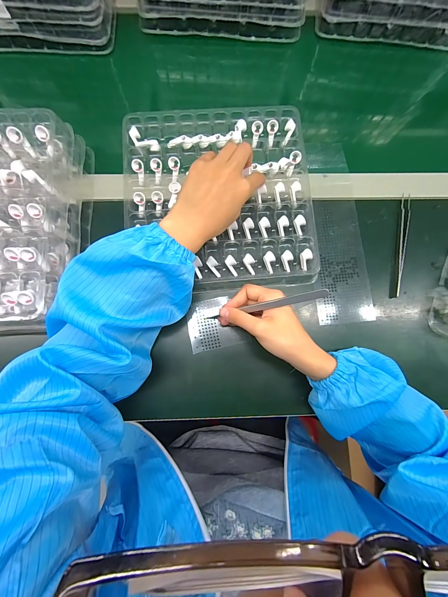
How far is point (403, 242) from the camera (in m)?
0.361
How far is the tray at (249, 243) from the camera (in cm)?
35.5
